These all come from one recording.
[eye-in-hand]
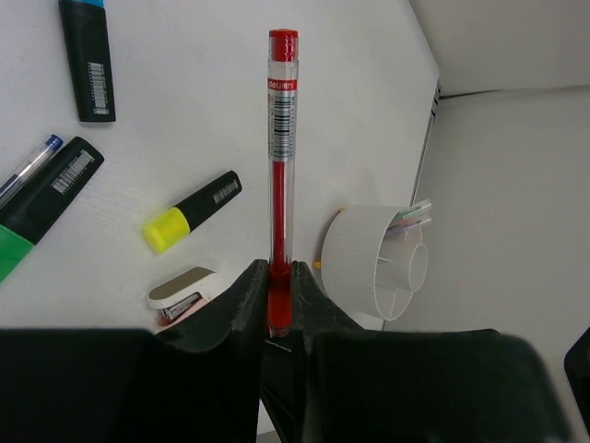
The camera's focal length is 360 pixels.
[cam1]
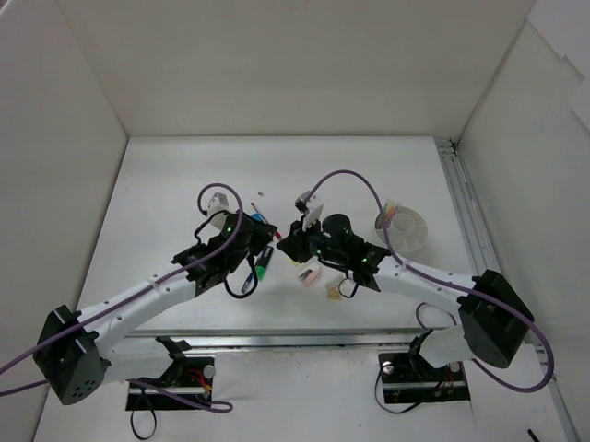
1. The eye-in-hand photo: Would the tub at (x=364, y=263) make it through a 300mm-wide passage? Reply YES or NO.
YES
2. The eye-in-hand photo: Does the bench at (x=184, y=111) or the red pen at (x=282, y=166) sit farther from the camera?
the bench
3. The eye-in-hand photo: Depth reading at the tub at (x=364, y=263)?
419mm
